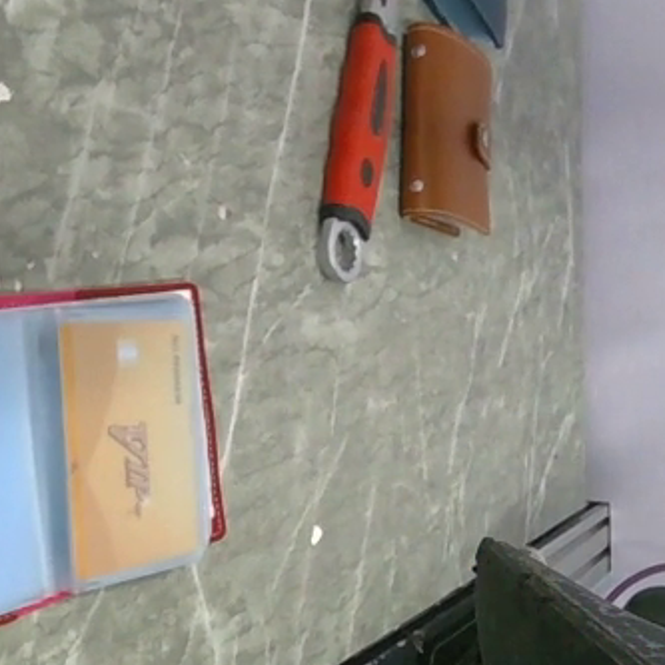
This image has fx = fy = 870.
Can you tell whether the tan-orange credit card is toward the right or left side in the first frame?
left
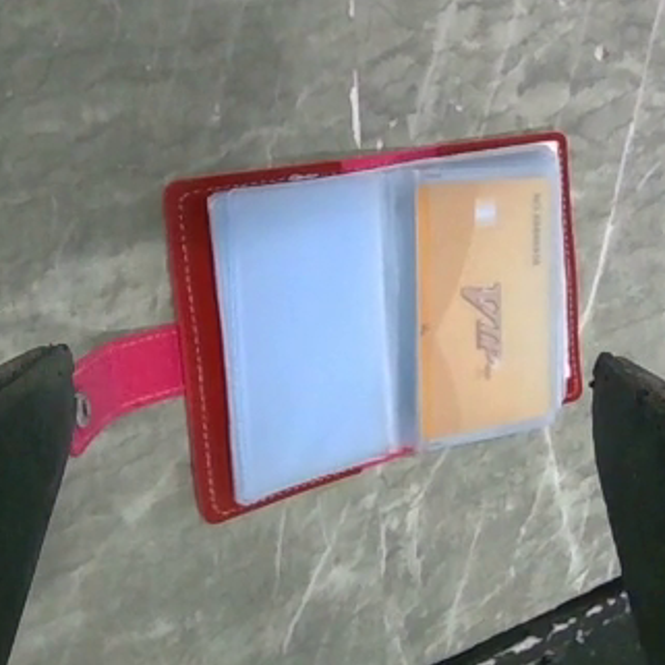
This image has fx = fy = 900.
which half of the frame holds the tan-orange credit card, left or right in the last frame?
right
